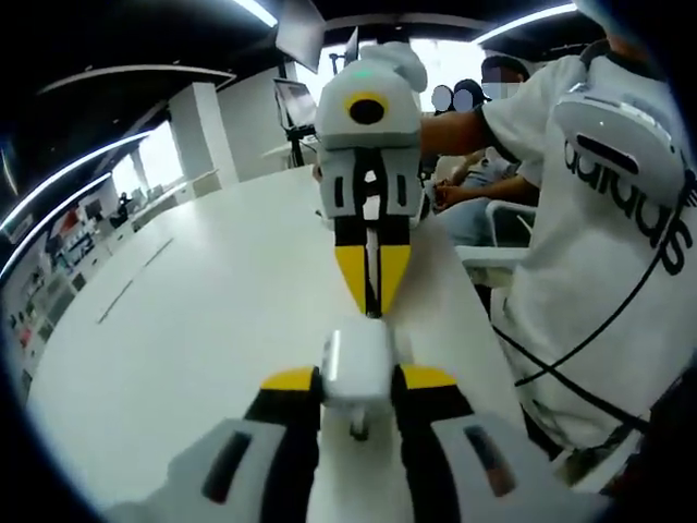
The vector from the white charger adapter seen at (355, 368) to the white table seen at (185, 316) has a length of 21.6 centimeters.
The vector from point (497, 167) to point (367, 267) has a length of 106.9 centimeters.
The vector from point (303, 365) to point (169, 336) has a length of 16.8 centimeters.
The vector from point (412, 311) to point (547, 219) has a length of 28.6 centimeters.
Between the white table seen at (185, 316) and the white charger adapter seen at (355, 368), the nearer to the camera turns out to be the white charger adapter.
